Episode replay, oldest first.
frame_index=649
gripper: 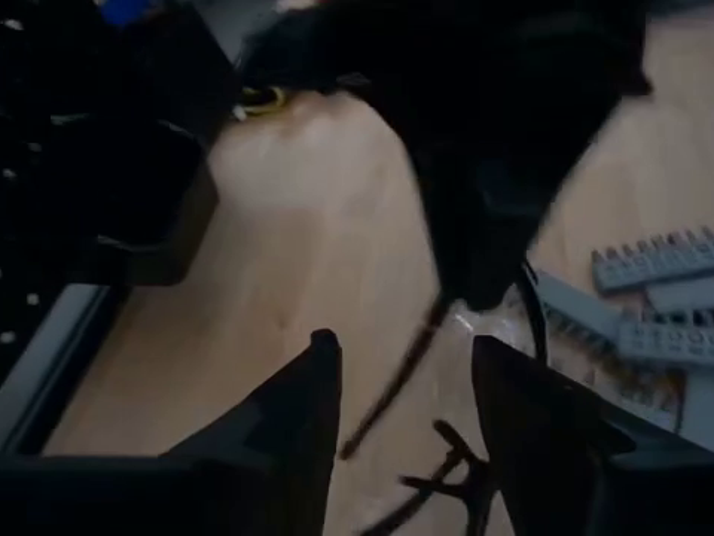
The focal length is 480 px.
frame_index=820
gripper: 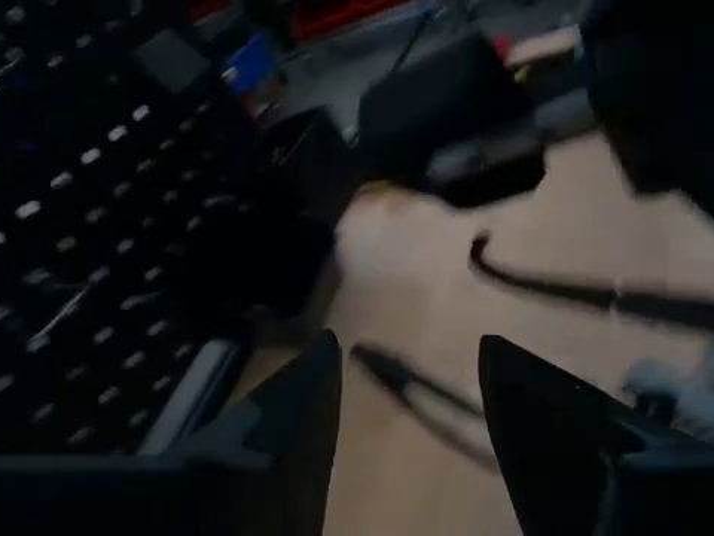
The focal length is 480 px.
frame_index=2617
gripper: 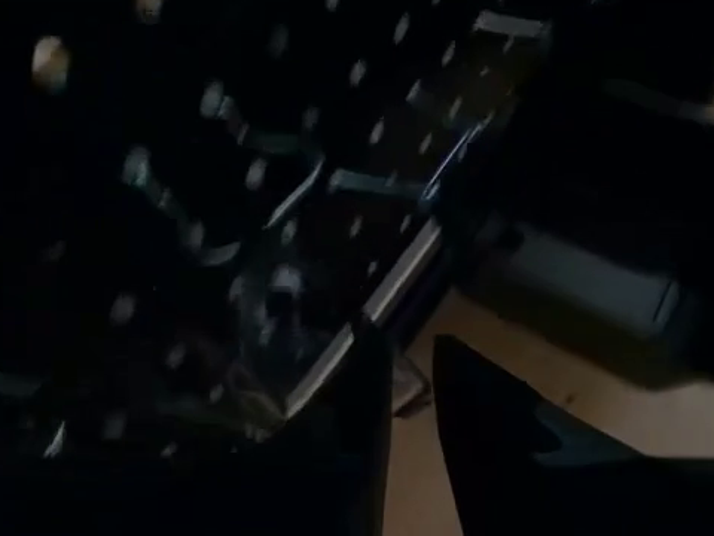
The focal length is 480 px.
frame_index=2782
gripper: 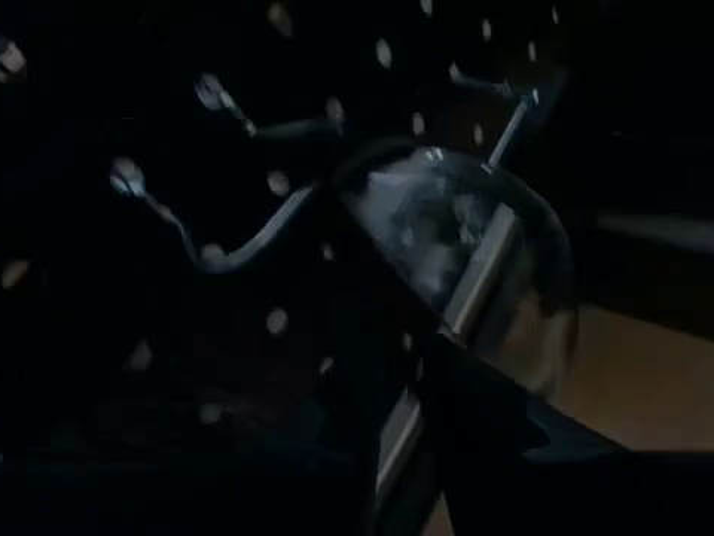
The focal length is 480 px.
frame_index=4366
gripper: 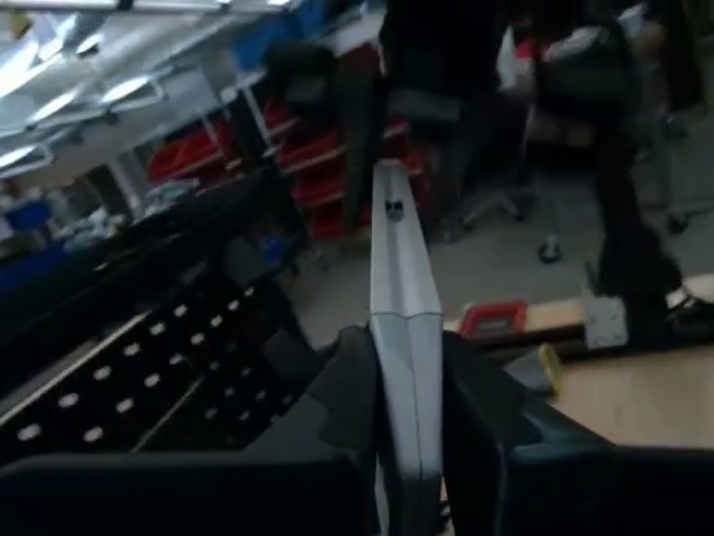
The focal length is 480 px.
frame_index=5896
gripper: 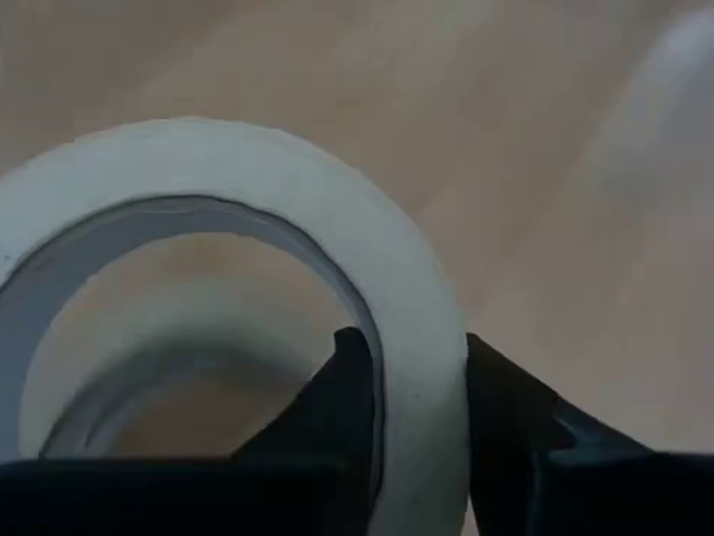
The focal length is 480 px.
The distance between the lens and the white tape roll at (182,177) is 88 mm.
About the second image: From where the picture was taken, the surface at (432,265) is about 447 mm away.
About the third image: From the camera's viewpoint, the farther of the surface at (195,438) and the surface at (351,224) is the surface at (351,224).
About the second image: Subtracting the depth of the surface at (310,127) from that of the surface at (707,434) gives -166 mm.
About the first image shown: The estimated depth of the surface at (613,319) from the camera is 243 mm.
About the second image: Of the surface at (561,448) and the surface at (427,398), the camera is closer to the surface at (561,448).
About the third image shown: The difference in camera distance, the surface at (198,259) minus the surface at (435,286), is -128 mm.
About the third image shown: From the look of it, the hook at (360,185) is 226 mm from the camera.
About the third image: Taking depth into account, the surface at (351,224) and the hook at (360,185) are 19 mm apart.
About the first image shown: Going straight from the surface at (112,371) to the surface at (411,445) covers 242 mm.
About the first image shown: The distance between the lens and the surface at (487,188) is 142 mm.
